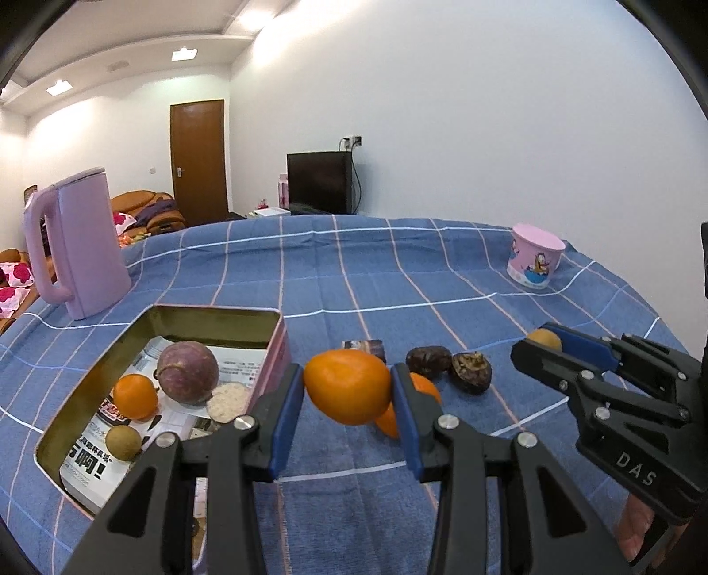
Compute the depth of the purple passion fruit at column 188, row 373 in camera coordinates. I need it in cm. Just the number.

16

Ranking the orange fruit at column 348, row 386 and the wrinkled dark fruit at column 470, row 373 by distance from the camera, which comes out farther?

wrinkled dark fruit

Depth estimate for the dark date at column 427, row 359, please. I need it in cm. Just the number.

20

